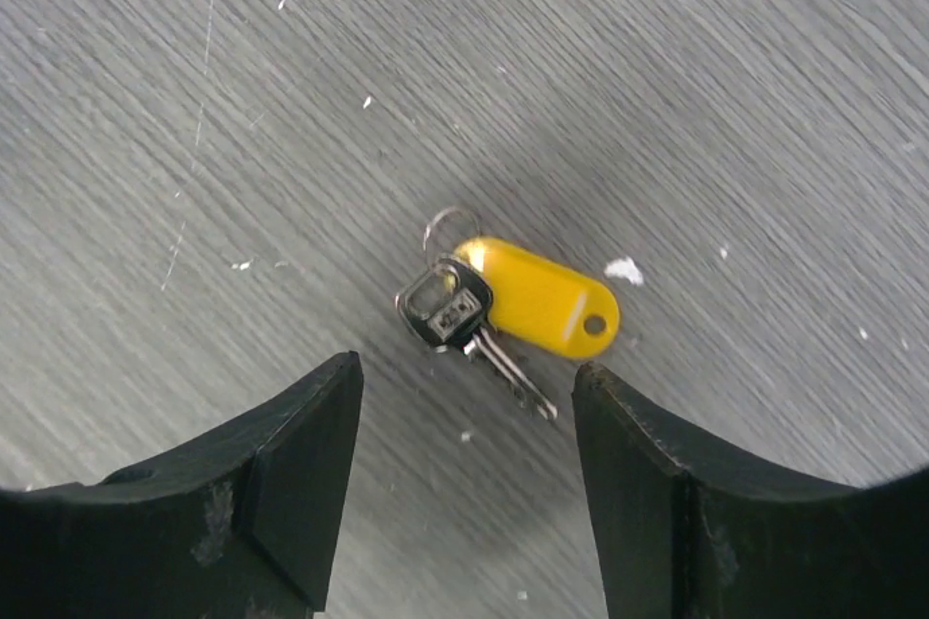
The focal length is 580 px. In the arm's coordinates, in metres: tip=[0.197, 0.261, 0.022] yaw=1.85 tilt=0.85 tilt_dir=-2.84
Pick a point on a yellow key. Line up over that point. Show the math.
Yellow key: pixel (556, 308)
Where the gripper would land: (465, 367)
Gap right in the image ≈ 0.023 m
Gap up in the image ≈ 0.016 m
Image right, in the arm's axes = (cos(yaw), sin(yaw)) = (cos(1.85), sin(1.85)) = (-0.276, 0.961)
Image up, in the arm's axes = (-sin(yaw), cos(yaw)) = (-0.961, -0.276)
Move = gap right × image right + gap up × image up = 0.023 × (-0.276, 0.961) + 0.016 × (-0.961, -0.276) = (-0.022, 0.018) m
New position = tip + move = (0.197, 0.261) + (-0.022, 0.018) = (0.175, 0.279) m
Distance to move = √((-0.022)² + 0.018²) = 0.028 m
Lined up to begin with (within 0.02 m)? 0.028 ≥ 0.02, so no
